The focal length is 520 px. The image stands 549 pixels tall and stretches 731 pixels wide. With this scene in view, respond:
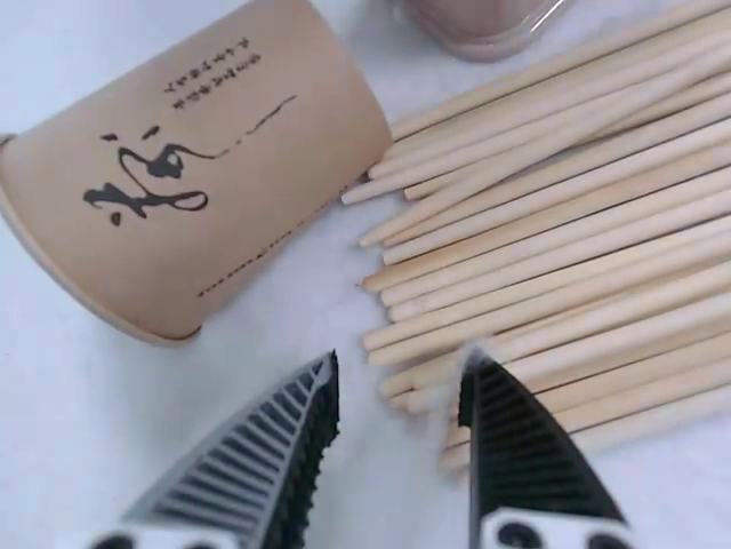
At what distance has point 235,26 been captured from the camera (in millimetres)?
114

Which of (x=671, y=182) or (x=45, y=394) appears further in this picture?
(x=45, y=394)

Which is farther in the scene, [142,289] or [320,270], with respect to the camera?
[320,270]

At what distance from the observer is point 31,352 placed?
18.4 cm

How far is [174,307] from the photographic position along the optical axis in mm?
121

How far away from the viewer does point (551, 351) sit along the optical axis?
0.404 ft

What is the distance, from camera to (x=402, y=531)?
13.2 centimetres

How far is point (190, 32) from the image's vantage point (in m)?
0.19

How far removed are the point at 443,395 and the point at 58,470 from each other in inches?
5.15

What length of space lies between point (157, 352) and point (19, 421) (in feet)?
0.20

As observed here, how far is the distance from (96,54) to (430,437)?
0.606 ft

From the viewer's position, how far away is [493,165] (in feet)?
0.44

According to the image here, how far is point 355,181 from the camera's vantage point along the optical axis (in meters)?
0.15

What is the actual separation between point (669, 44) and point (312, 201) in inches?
3.78

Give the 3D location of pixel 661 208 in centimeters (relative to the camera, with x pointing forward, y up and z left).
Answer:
(12.1, 1.4, -7.1)

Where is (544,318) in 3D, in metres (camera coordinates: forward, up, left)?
(0.126, -0.012, -0.046)

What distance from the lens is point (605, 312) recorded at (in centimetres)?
12.1

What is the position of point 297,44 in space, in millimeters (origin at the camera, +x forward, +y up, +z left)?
(111, 48, 12)

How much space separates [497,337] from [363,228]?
0.05 meters

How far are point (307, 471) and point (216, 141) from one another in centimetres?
7.0
